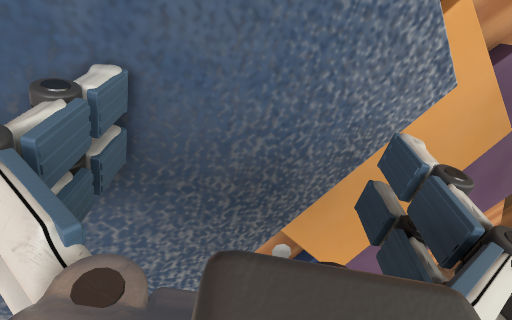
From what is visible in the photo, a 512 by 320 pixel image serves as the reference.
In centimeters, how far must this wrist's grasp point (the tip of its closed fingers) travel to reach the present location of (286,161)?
5.5

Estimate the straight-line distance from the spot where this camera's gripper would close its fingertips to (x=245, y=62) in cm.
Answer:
4.1

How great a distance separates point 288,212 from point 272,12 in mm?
141

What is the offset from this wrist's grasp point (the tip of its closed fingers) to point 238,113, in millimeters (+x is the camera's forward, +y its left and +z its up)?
(16, 9, 18)

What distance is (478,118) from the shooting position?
0.324 meters

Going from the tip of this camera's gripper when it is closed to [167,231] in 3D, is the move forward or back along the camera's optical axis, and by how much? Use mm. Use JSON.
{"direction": "forward", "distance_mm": 49}

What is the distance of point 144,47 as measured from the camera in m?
0.130

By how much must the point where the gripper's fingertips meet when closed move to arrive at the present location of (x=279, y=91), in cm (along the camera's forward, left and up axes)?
(1.8, -1.3, 3.0)

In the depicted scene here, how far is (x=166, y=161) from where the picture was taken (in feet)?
0.549

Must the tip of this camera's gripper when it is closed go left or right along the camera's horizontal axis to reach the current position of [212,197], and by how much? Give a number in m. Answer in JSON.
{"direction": "left", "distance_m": 0.027}

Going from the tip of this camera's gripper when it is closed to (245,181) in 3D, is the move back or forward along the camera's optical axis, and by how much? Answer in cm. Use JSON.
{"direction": "forward", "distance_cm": 4.8}

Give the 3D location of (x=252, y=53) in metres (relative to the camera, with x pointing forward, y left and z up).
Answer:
(0.149, 0.002, 0.051)

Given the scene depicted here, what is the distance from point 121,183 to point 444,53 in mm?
208

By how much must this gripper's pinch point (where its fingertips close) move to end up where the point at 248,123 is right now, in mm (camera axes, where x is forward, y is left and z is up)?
(23, 4, 14)

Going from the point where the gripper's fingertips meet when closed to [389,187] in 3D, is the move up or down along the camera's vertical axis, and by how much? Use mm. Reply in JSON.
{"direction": "down", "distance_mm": 20}

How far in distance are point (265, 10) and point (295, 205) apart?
0.139 metres

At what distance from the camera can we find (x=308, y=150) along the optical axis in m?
0.202

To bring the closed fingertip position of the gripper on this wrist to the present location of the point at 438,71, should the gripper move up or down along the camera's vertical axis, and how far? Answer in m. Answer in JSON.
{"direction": "up", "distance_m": 0.051}

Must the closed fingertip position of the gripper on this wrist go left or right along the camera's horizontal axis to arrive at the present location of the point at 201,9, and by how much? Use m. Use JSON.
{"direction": "left", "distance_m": 0.023}

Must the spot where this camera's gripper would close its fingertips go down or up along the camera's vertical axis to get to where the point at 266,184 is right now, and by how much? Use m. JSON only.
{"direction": "down", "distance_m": 0.023}
